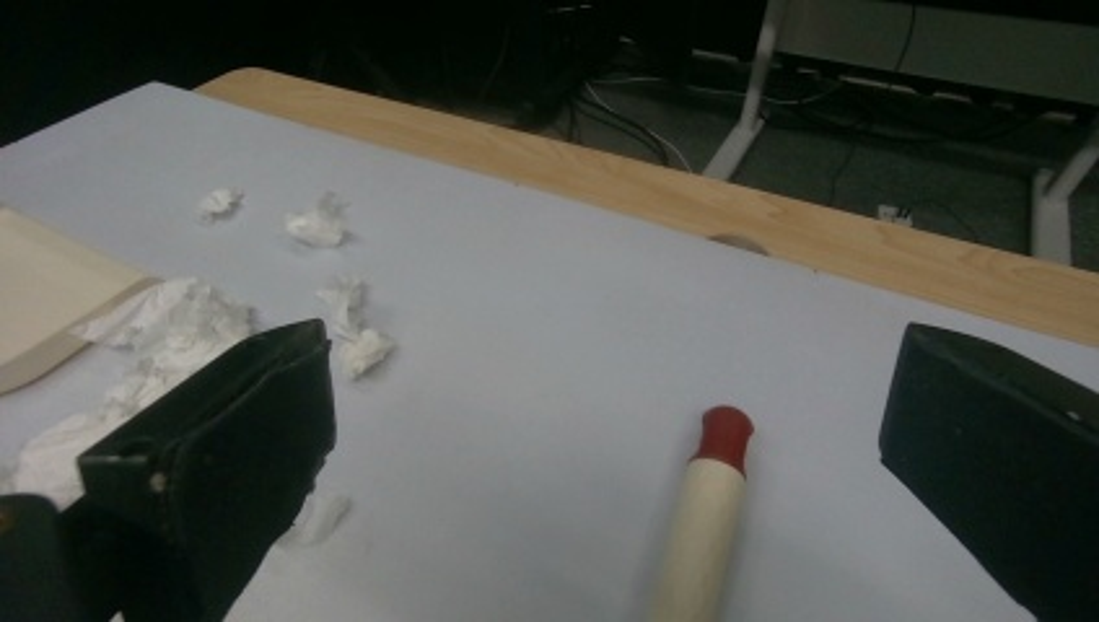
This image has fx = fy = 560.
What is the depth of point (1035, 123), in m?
1.667
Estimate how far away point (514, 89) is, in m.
1.652
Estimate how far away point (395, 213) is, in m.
0.372
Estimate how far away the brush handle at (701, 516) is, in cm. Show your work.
Physical size ≈ 2.3 cm
Edge pixels: (675, 510), (738, 525)
Apparent size = √((738 − 675)² + (525 − 510)²) = 65 px
Depth = focal length × physical size / apparent size = 560 × 2.3 / 65 = 19.8 cm
